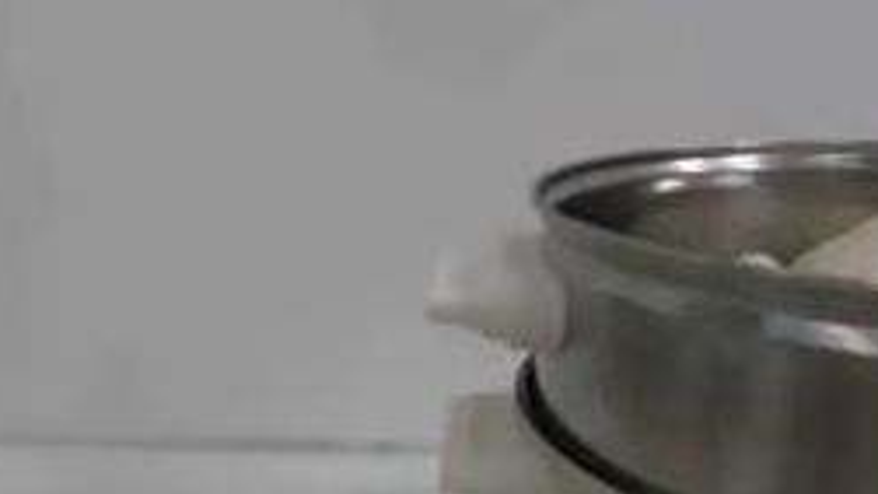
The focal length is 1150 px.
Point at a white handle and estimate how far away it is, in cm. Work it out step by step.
Pixel: (494, 296)
Edges: (432, 292), (561, 292)
Span in the image = 561 − 432 = 129 px
True span ≈ 4.1 cm
Depth = focal length × true span ÷ span in the image = 1150 × 4.1 ÷ 129 = 36.6 cm
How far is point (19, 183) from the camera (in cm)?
72.1
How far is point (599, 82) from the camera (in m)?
0.671
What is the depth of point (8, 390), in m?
0.760
